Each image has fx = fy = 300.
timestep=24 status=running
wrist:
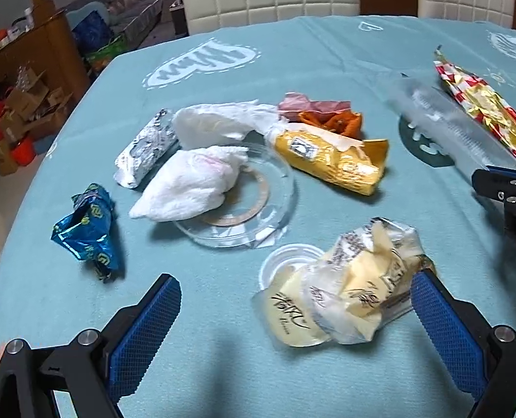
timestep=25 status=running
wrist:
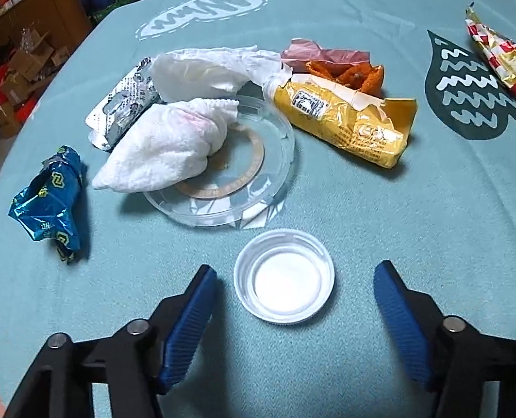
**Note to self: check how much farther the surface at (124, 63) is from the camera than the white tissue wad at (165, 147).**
About 12 cm.

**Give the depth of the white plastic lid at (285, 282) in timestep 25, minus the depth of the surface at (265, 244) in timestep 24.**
-6 cm.

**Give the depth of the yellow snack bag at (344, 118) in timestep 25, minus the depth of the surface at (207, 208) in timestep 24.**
-4 cm.

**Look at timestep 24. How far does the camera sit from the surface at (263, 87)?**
About 31 cm.

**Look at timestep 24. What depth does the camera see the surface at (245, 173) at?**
About 22 cm.

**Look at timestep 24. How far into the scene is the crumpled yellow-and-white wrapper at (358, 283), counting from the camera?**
About 12 cm.

